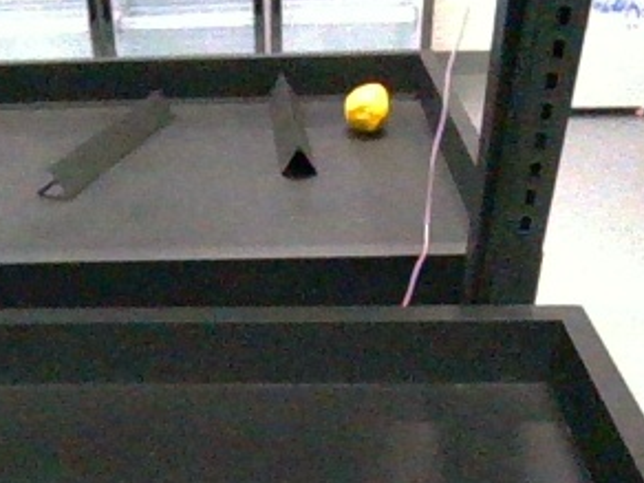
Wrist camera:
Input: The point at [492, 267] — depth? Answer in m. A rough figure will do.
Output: around 0.82 m
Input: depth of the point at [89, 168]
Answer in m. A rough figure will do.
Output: around 1.23 m
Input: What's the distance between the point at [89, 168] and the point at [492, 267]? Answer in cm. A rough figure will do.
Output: around 64 cm
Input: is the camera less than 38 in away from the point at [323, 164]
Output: no
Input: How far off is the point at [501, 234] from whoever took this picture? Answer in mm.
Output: around 804 mm
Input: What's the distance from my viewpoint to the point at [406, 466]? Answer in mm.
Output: around 716 mm
